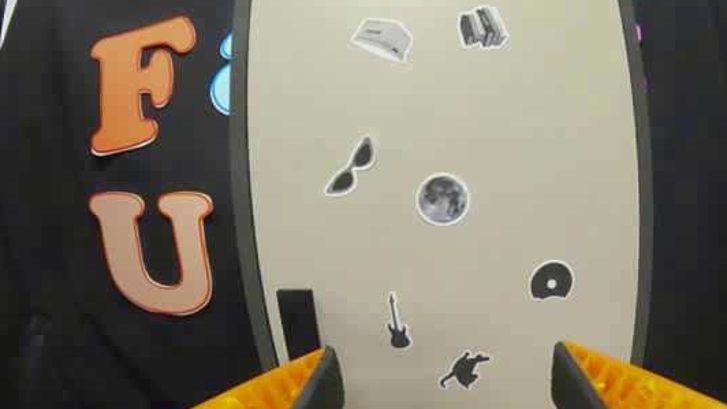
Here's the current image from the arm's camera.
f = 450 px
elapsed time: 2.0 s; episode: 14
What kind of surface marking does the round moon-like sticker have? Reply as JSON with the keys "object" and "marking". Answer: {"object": "moon-like sticker", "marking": "mottled dark and light grey patches"}
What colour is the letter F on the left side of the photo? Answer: The letter F is orange.
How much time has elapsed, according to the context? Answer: 2.0 s
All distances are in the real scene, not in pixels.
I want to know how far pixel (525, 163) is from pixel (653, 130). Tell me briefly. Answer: roughly 740 mm
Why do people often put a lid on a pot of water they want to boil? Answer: A lid traps heat, so the water boils sooner.
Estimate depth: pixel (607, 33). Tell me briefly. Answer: Depth: 353 mm.
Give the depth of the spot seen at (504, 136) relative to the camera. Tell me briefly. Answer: Looks like 358 mm.
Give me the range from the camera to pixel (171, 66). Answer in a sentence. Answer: Its depth is about 848 mm.
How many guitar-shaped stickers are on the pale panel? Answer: Just one
